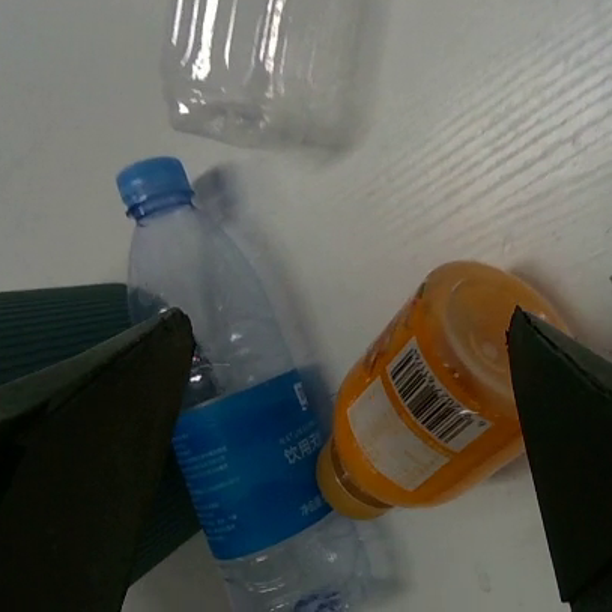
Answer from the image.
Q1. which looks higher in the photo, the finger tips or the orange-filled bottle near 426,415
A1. The finger tips

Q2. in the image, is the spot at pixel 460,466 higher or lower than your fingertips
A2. Lower

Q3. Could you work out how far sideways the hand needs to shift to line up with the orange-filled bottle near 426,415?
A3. Right 2.2 centimeters

